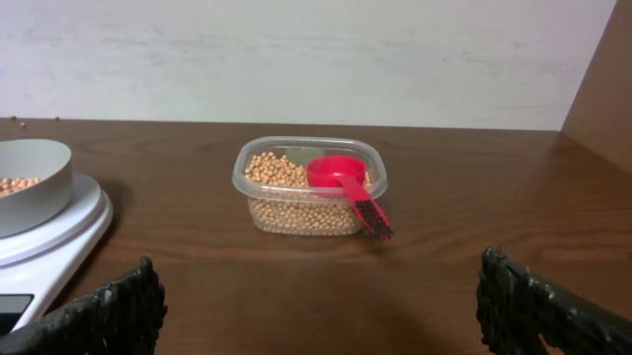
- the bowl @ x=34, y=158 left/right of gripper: Left.
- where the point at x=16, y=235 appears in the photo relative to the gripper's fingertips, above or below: Above.
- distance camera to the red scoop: 36.5 centimeters.
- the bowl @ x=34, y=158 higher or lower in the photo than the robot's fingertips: Higher.
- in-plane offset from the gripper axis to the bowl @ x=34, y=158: Left by 29.4 centimeters, down by 5.0 centimeters.
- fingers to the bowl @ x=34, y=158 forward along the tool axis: 23.6 centimeters.
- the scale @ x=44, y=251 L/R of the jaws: Left.
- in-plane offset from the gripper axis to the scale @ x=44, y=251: Left by 24.0 centimeters, down by 10.8 centimeters.
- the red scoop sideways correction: Right by 3.0 centimeters.
